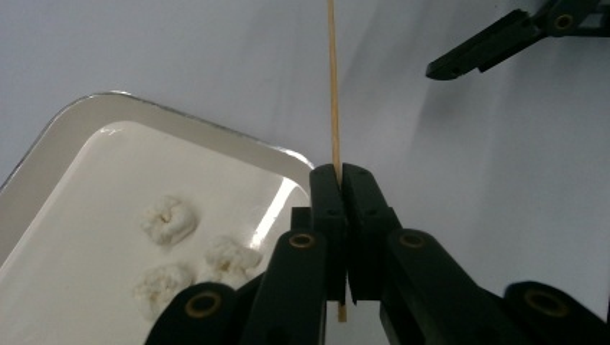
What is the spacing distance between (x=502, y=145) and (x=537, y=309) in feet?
0.423

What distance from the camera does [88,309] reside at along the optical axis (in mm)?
143

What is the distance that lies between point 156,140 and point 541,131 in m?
0.205

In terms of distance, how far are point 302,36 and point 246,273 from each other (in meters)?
0.140

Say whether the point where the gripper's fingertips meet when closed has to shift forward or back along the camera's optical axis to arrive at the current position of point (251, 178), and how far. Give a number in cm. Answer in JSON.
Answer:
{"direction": "forward", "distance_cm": 4.6}

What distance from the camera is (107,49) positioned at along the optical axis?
194mm

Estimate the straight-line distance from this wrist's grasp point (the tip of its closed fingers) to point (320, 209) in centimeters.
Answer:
3.3

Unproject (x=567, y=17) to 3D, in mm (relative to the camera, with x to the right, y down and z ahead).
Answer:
(94, -56, 112)

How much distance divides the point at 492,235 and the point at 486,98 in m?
0.075

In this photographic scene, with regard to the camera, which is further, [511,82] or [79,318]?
[511,82]

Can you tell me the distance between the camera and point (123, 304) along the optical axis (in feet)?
0.470

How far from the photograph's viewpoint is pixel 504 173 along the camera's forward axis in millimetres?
157

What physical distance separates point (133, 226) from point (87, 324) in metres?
0.047

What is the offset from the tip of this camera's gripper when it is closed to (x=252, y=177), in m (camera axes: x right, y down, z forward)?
(-0.036, -0.005, 0.046)

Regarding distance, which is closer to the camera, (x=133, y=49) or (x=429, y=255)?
(x=429, y=255)

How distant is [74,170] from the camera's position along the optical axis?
0.166m

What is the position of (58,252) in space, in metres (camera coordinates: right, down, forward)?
(-0.122, 0.039, 0.152)

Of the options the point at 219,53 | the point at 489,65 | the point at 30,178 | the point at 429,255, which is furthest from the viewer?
the point at 219,53

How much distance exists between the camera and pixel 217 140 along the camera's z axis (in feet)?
0.515

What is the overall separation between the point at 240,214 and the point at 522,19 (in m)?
0.142

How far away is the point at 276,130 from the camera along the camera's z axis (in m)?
0.171

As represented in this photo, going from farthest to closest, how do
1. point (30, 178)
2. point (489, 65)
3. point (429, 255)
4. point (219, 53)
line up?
1. point (219, 53)
2. point (30, 178)
3. point (489, 65)
4. point (429, 255)

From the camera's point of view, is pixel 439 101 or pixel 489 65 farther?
pixel 439 101

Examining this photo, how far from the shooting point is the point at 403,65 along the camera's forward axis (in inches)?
7.07

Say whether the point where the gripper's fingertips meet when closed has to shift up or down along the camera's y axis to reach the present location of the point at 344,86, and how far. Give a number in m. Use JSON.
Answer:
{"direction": "up", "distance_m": 0.056}

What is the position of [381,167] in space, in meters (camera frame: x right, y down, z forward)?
(0.039, -0.003, 0.161)

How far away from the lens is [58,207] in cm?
15.9
